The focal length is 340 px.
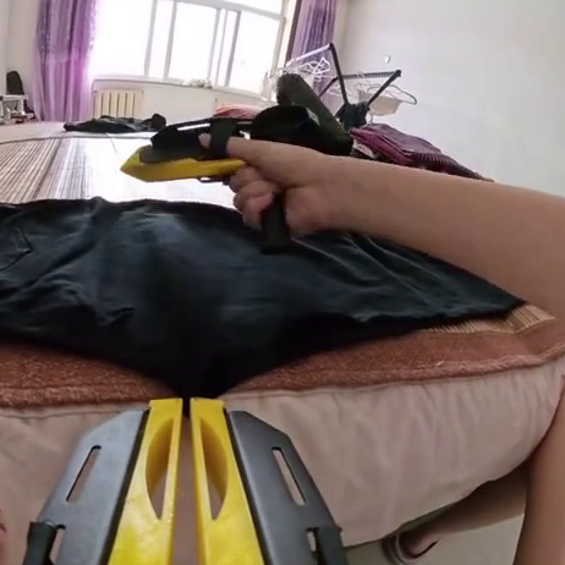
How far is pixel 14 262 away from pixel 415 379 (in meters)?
0.547

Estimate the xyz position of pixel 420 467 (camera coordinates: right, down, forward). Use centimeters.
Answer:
(19.4, 22.0, 40.1)

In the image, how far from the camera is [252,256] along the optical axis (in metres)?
0.554

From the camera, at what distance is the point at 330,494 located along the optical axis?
0.327m

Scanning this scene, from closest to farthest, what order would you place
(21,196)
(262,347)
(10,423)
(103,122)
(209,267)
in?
1. (10,423)
2. (262,347)
3. (209,267)
4. (21,196)
5. (103,122)

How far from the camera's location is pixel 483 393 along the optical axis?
497 millimetres

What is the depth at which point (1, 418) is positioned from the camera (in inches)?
7.70

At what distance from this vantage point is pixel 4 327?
255 mm

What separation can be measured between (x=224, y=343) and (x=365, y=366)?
0.178 m

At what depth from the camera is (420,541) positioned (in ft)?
2.906

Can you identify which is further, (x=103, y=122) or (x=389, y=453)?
(x=103, y=122)

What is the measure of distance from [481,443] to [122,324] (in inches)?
21.55

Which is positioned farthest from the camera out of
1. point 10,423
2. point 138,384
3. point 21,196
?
point 21,196

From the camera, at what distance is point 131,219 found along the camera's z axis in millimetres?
556

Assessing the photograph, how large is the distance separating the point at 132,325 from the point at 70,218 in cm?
32.9

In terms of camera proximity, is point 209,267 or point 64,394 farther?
point 209,267

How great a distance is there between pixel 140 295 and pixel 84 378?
130 mm

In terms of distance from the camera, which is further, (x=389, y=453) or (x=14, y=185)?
(x=14, y=185)

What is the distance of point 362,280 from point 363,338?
0.540ft

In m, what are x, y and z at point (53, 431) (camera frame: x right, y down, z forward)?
(-0.181, 0.110, 0.213)

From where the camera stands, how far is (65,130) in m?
1.715

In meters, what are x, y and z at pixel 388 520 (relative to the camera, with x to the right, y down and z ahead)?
(0.166, 0.301, 0.394)

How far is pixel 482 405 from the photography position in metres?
0.487
